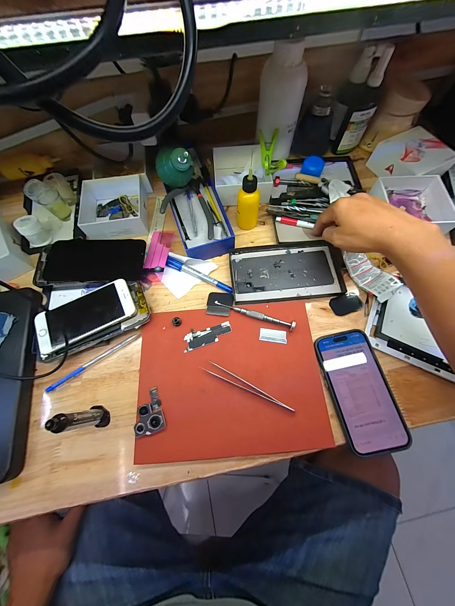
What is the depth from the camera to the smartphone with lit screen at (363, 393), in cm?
29.3
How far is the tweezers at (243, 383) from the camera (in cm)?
29.7
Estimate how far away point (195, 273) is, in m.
0.358
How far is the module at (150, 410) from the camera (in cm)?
28.8
